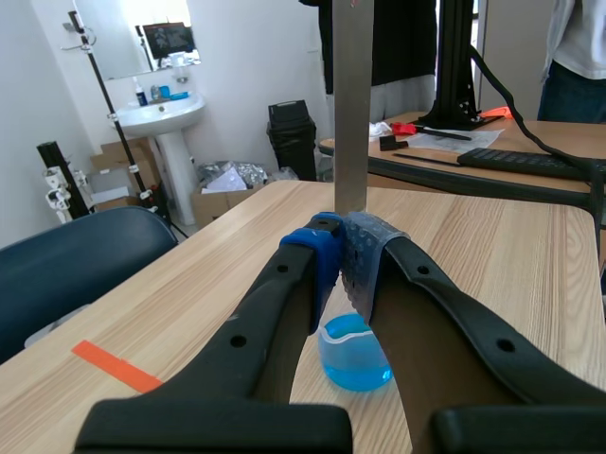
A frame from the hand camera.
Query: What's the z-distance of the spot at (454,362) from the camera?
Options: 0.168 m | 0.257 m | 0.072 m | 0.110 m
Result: 0.072 m
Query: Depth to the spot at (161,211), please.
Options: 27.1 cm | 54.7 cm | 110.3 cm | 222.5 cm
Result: 222.5 cm
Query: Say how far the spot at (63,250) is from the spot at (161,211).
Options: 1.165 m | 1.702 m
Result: 1.702 m
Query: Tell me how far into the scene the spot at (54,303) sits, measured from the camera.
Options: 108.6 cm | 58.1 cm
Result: 58.1 cm
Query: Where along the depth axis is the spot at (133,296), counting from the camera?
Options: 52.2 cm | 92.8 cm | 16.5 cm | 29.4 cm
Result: 52.2 cm
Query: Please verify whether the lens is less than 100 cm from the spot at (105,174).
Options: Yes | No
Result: No
